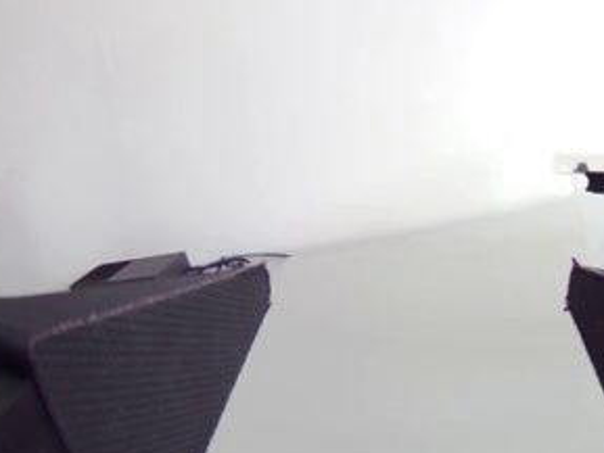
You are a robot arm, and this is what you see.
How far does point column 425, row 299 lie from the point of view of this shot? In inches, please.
That's 22.3 inches.
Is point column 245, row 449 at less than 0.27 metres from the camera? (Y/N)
N
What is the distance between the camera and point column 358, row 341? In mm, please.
It's 529 millimetres away.
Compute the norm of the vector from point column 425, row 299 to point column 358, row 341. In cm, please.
Roughly 10.4 centimetres in a straight line.
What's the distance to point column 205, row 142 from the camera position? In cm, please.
The camera is 84.7 centimetres from point column 205, row 142.
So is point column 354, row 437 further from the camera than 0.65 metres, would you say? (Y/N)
N
